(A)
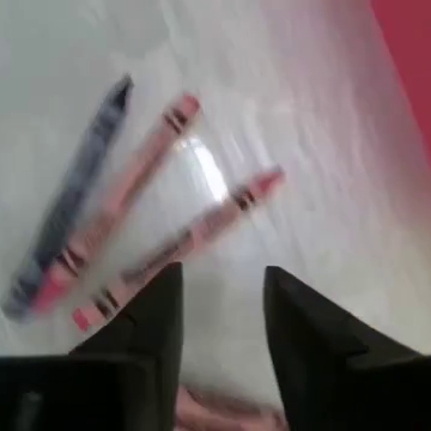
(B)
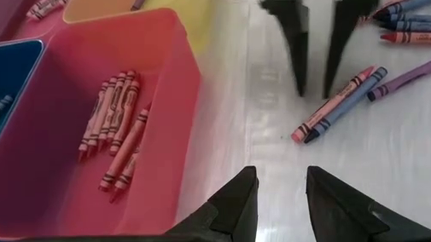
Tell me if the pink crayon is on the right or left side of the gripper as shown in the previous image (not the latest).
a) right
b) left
b)
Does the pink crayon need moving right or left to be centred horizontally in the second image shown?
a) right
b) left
b)
